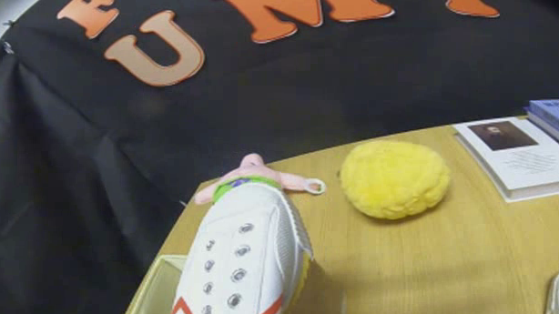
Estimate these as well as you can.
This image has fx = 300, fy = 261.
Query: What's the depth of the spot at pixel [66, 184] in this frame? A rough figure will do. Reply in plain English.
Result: From the viewpoint of this photo, the spot at pixel [66, 184] is 82 cm away.
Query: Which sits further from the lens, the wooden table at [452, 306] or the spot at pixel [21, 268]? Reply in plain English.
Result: Seen from the camera, of the spot at pixel [21, 268] and the wooden table at [452, 306] the further one is the spot at pixel [21, 268].
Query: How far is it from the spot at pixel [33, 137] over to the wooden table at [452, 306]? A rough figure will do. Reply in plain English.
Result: From the spot at pixel [33, 137] to the wooden table at [452, 306] it is 116 cm.
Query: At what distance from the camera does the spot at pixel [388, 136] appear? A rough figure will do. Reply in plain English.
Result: Seen from the camera, the spot at pixel [388, 136] lies at a depth of 67 cm.
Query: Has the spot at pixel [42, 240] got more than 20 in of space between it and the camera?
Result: yes
